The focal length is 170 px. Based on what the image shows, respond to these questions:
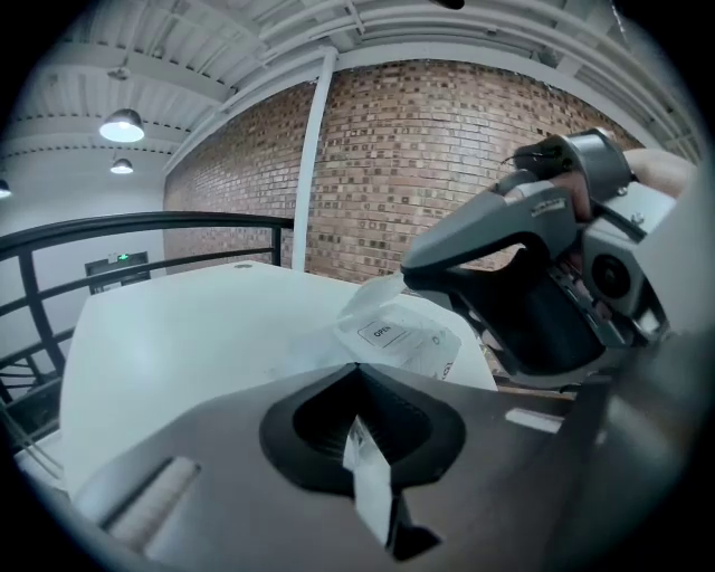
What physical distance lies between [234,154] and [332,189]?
5.043ft

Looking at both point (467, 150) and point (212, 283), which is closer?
point (212, 283)

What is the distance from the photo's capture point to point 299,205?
1064mm

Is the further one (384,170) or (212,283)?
(384,170)

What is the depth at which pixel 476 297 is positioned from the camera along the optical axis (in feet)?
0.284

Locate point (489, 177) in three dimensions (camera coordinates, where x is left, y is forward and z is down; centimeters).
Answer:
(-79.2, 76.1, -62.4)

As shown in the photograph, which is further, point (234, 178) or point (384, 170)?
point (234, 178)

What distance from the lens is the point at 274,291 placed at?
379mm

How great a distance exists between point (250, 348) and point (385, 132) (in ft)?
4.397

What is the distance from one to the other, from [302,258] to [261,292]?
85.9cm

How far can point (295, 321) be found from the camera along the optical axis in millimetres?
270

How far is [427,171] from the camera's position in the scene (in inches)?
35.05

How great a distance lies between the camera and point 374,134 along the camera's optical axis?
93.5cm

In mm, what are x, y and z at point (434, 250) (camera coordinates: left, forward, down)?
(-46, 96, -18)

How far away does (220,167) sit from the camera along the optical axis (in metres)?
1.566

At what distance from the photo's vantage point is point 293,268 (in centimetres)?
119.4

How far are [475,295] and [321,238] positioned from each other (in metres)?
1.259

